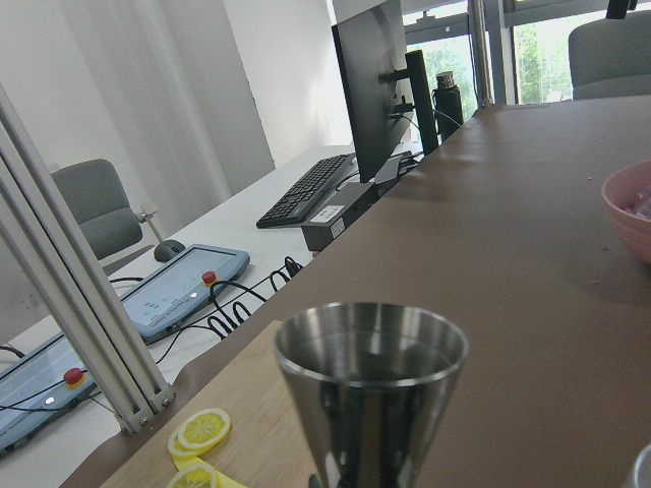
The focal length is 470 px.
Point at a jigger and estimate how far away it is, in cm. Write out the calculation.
Pixel: (390, 406)
Opposite edges: (291, 395), (450, 395)
Span in pixels = 450 - 291 = 159 px
True span ≈ 6.5 cm
Distance = focal length · true span / span in pixels = 470 · 6.5 / 159 = 19.2 cm
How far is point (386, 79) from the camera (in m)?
1.100
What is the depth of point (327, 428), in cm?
19.0
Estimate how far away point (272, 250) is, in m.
1.141
